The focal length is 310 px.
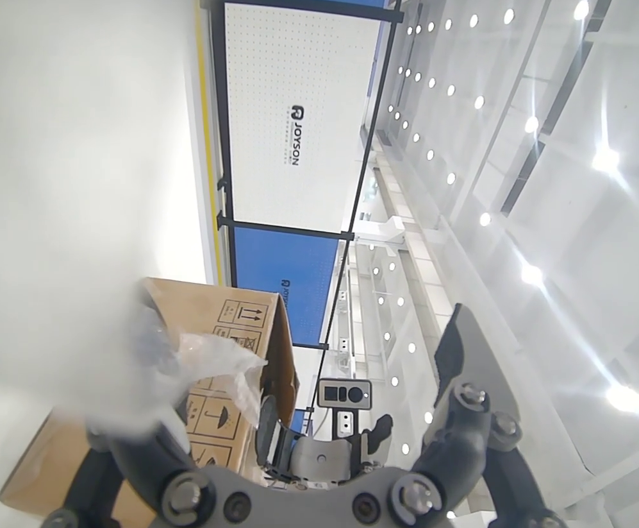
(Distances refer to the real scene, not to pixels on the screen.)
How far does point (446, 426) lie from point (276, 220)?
2621mm

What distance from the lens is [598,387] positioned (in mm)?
4835

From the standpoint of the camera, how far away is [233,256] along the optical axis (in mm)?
2872

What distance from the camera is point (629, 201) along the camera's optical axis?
4.633m

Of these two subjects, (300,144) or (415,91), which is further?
(415,91)

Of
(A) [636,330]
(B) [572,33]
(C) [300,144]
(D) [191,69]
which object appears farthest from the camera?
(B) [572,33]

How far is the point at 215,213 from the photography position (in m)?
2.537

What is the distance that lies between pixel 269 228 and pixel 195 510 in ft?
8.794

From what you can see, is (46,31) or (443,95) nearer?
(46,31)

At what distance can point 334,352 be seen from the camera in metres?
7.564

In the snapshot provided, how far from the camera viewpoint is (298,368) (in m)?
3.750

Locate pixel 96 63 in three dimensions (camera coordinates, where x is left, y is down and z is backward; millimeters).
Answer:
(183, -165, -244)

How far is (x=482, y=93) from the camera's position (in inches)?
292.54

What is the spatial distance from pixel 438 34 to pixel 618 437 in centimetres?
967.2

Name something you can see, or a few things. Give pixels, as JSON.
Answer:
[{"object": "plastic scrap", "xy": [191, 365]}]

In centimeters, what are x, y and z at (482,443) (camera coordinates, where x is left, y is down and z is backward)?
(-3.9, 4.3, -7.0)

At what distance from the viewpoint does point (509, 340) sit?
669.2 centimetres

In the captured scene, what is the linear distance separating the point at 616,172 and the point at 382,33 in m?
5.226
